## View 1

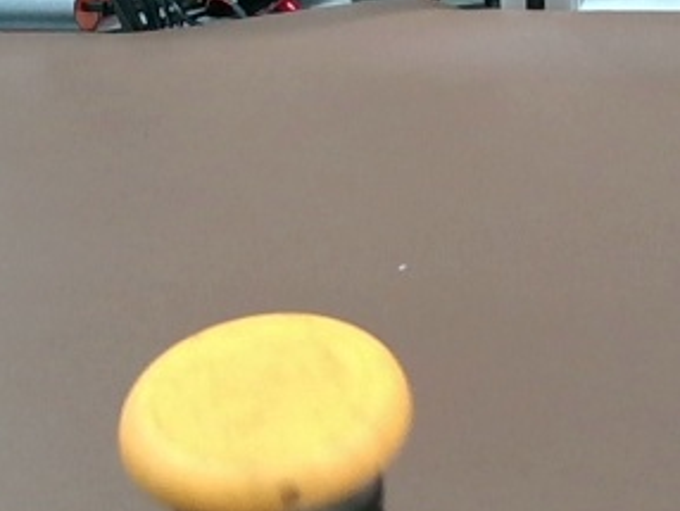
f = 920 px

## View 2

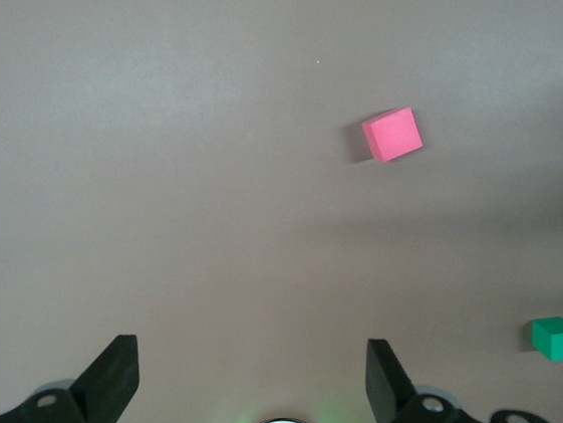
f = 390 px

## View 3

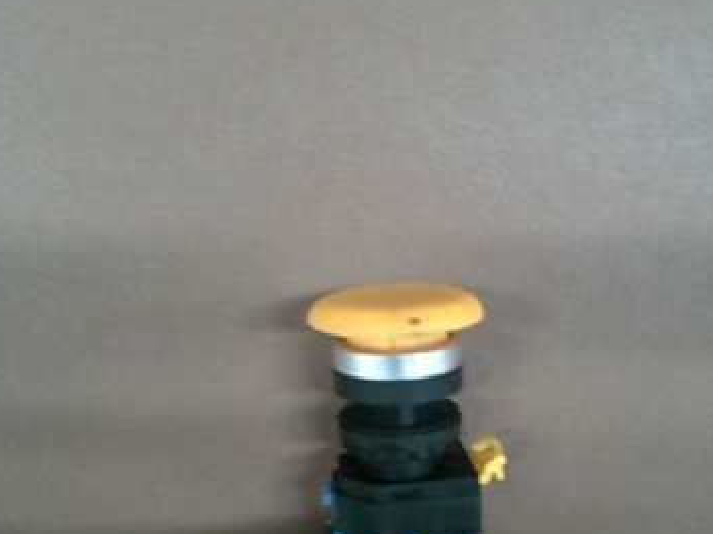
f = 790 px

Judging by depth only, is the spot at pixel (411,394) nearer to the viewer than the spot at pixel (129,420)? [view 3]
yes
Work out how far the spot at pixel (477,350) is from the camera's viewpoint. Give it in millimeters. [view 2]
695
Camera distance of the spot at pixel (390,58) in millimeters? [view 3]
190
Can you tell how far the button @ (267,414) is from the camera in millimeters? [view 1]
115
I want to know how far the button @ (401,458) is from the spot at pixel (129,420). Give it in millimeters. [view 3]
69
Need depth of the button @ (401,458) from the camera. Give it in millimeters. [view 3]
167
